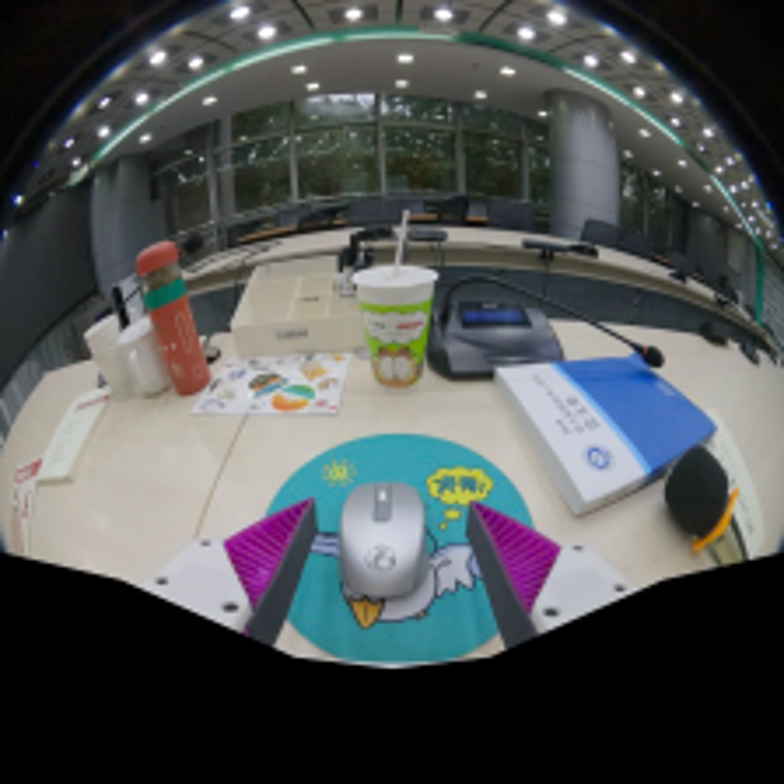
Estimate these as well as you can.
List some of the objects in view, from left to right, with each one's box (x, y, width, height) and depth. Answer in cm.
1. white mug: [119, 315, 53, 81]; 33.8 cm
2. red bottle: [136, 242, 74, 154]; 28.2 cm
3. sticker sheet: [192, 354, 158, 62]; 39.4 cm
4. beige storage box: [231, 256, 133, 101]; 46.4 cm
5. round teal mouse pad: [270, 434, 262, 228]; 15.8 cm
6. silver computer mouse: [340, 483, 87, 115]; 17.8 cm
7. green paper cup: [354, 266, 84, 122]; 29.6 cm
8. blue and white book: [494, 354, 220, 160]; 25.6 cm

